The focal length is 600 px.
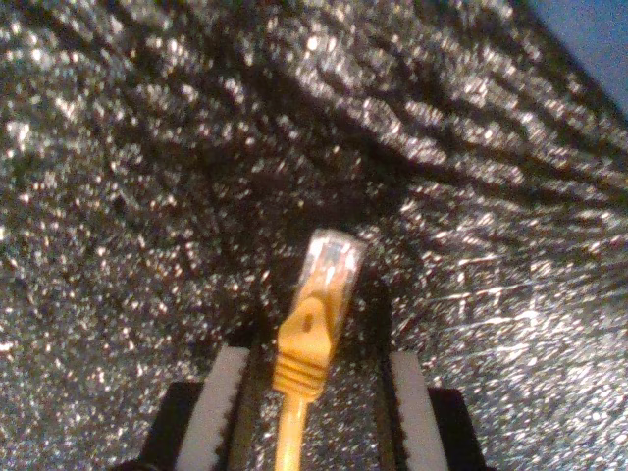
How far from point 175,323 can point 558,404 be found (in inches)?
4.21

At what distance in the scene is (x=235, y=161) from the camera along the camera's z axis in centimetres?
13.1

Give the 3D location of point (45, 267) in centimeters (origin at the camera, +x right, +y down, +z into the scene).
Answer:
(-6.2, 0.8, 13.6)

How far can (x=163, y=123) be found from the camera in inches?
4.96

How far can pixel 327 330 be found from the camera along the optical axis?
0.128 m

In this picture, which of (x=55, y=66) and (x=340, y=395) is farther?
(x=340, y=395)

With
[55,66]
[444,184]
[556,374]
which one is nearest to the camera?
[55,66]

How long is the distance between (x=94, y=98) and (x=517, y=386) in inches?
5.04

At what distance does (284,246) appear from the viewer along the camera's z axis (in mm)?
141

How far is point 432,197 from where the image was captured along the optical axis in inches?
5.53

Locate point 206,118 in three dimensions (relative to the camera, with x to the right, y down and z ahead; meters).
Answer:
(-0.024, -0.024, 0.127)

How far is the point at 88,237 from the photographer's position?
13.4 centimetres

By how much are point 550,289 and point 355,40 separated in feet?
0.264

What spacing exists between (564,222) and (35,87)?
0.402ft

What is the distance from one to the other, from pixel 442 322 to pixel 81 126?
3.82 inches

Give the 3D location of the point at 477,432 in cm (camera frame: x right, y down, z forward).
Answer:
(4.4, 5.6, 16.9)

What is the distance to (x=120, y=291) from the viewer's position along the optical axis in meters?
0.141

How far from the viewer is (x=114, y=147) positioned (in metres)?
0.127

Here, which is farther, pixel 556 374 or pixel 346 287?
pixel 556 374

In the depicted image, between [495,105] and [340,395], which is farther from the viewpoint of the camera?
[340,395]

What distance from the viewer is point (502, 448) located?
6.76 inches

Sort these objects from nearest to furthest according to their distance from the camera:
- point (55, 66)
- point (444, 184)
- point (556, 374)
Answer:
point (55, 66)
point (444, 184)
point (556, 374)
